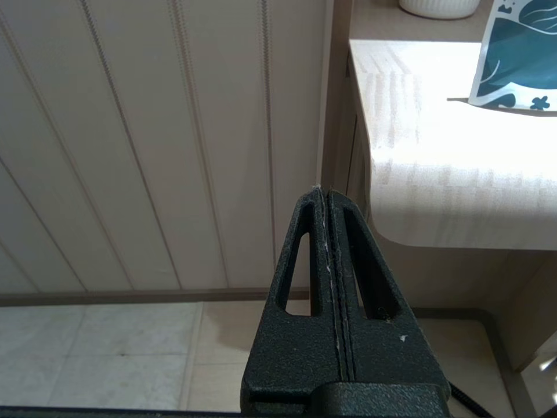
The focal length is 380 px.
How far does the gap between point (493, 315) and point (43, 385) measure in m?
1.120

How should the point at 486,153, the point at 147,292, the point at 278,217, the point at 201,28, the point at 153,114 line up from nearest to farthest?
the point at 486,153 → the point at 201,28 → the point at 153,114 → the point at 278,217 → the point at 147,292

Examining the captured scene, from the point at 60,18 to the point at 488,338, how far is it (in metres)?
1.098

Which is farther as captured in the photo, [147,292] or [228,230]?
[147,292]

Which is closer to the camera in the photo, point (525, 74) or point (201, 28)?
point (525, 74)

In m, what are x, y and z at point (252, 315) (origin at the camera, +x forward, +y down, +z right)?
(0.970, 0.274, -0.065)

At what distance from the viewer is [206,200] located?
2.572 feet

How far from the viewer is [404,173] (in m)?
0.244

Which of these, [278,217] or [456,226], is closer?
[456,226]

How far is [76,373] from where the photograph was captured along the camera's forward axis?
89.9cm

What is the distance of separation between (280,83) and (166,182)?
30.8 cm

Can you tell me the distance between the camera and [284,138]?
26.74 inches

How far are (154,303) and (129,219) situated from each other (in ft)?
0.943

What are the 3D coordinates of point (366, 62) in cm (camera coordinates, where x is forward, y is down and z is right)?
(33.7, -13.1, 7.9)

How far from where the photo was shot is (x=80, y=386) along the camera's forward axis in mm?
878

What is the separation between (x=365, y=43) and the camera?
371 mm

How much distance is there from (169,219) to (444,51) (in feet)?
2.086

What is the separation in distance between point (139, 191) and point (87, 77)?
237 millimetres

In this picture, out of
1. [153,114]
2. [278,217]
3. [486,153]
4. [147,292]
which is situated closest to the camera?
[486,153]

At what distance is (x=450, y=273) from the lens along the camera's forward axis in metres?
0.864

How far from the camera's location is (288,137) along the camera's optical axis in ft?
2.220

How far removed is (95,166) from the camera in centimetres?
73.4

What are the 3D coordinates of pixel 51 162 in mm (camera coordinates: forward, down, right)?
(728, -87, -428)
